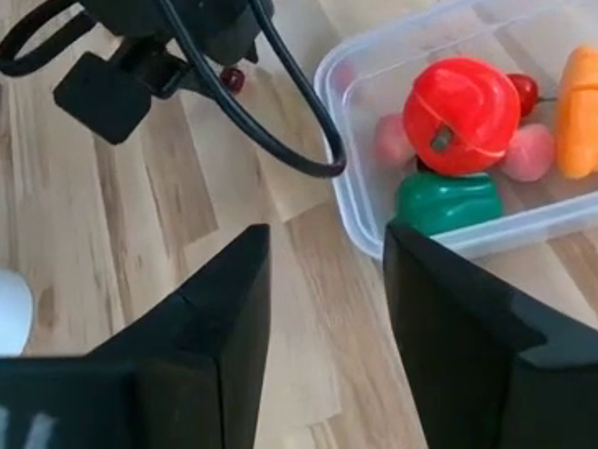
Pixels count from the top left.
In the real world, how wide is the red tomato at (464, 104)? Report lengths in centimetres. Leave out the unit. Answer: 5.3
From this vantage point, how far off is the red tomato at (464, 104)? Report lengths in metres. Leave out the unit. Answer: 0.261
